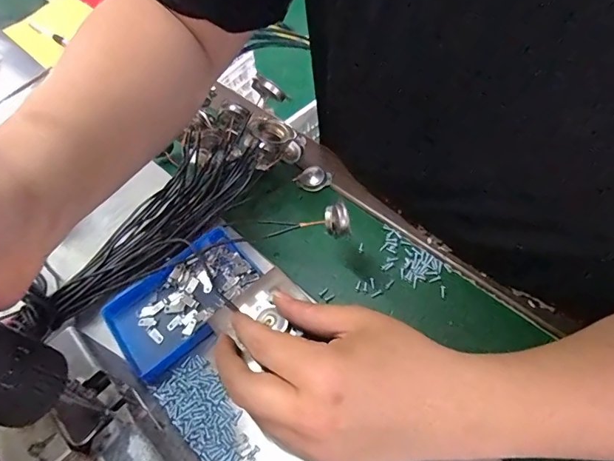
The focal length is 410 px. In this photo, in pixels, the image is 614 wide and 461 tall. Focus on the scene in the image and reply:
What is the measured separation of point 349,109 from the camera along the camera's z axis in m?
0.353

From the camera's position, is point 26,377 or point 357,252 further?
point 357,252

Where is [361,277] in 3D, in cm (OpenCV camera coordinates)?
(4.6, 3.9, 35.1)

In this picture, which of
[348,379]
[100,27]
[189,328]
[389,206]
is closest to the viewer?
[348,379]

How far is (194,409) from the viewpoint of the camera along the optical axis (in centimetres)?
28.0

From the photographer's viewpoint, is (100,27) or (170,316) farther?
(170,316)

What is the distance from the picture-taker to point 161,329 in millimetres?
319

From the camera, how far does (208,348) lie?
1.013ft

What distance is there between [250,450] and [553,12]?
330 millimetres

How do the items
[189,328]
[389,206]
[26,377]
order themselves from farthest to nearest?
[389,206] > [189,328] > [26,377]

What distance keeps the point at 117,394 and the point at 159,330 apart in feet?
0.302

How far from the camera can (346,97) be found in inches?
13.64

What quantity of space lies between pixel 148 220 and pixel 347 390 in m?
0.243

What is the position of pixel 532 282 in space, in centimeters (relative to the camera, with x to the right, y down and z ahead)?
(16.8, 3.8, 30.7)

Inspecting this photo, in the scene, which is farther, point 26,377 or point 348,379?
point 348,379

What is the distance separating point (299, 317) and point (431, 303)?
4.79 inches

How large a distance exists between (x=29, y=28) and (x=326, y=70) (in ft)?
2.043

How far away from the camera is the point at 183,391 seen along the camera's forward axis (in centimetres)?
28.9

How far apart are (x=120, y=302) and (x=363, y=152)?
0.238 metres

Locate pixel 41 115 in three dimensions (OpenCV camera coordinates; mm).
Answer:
(-118, -51, 184)

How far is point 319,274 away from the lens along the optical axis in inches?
14.09

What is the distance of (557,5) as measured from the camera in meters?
0.248

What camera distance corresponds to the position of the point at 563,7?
24.6 cm
